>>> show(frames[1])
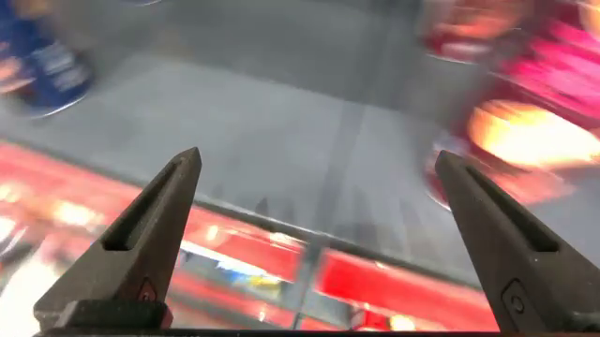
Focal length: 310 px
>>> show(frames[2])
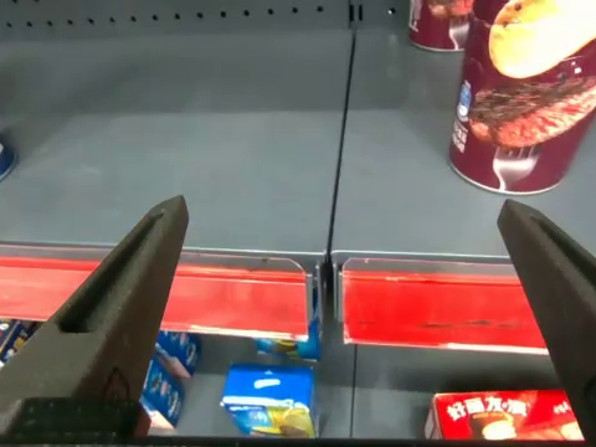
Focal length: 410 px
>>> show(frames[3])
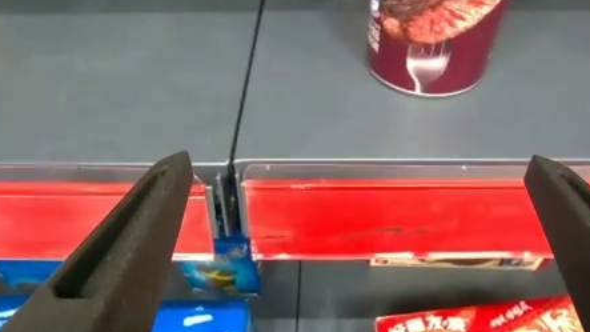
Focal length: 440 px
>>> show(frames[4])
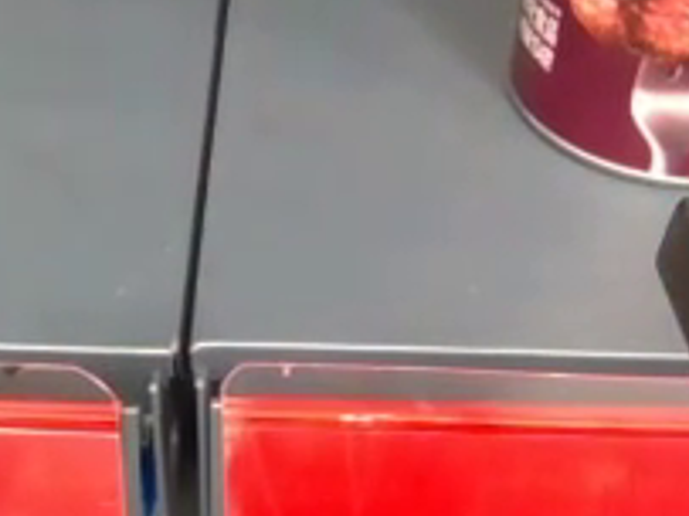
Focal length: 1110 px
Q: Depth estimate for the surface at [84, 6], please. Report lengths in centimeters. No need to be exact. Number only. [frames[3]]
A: 30
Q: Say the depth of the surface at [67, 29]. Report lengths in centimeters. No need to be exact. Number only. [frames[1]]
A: 32
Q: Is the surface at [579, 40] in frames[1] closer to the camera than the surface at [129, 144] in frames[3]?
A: Yes
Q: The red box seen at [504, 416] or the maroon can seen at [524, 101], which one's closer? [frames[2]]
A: maroon can
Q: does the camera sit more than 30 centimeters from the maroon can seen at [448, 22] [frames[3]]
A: No
